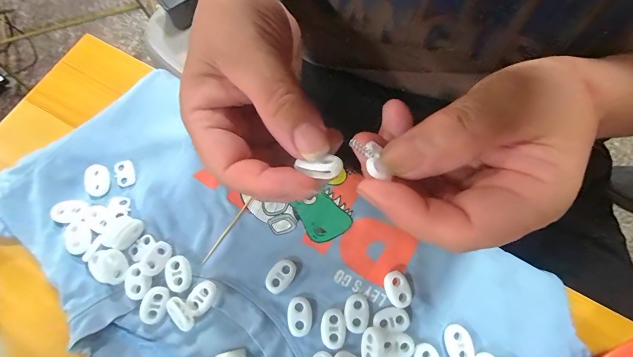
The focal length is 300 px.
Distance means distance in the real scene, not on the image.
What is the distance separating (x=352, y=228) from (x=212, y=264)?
3.80 inches

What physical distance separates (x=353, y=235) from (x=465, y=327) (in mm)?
88

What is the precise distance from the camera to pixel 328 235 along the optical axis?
20.5 centimetres

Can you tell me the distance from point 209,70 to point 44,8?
3.878ft

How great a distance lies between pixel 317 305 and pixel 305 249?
0.119 feet

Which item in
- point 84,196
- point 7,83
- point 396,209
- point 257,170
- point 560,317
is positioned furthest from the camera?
point 7,83

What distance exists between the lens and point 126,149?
0.219 metres

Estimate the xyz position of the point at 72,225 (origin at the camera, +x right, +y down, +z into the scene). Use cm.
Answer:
(-16.5, 3.2, 20.4)

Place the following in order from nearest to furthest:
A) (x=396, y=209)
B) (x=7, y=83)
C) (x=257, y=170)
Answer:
(x=396, y=209) < (x=257, y=170) < (x=7, y=83)

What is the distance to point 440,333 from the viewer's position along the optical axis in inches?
7.31

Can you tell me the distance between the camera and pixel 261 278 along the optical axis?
7.74 inches

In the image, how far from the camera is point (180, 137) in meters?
0.225

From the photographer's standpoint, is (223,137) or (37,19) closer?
(223,137)

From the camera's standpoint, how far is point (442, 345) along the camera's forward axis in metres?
0.183

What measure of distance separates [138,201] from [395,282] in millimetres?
183

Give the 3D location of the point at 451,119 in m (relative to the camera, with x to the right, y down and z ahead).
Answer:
(0.050, -0.022, 0.112)

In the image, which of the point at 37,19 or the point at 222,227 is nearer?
the point at 222,227

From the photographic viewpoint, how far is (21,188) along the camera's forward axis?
7.96 inches

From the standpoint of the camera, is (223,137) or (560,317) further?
(560,317)

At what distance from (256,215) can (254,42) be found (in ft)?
0.383

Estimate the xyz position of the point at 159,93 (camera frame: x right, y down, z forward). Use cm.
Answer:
(-12.1, -6.6, 23.1)

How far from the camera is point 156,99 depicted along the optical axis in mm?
230

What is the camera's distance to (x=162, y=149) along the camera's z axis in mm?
223
